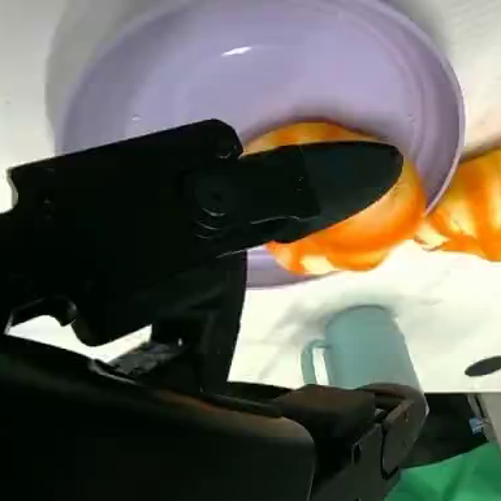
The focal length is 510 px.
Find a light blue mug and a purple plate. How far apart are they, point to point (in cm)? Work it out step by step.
Light blue mug: at (358, 358), depth ≈ 41.7 cm
Purple plate: at (262, 78), depth ≈ 23.4 cm
Gap in the image plane ≈ 15.4 cm
Depth gap = 41.7 - 23.4 = 18.3 cm
Straight-line distance = √(gap in the image plane² + depth gap²) = √(15.4² + 18.3²) = 23.9 cm
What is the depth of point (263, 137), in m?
0.26
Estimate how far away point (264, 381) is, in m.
0.54
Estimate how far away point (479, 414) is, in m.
1.14
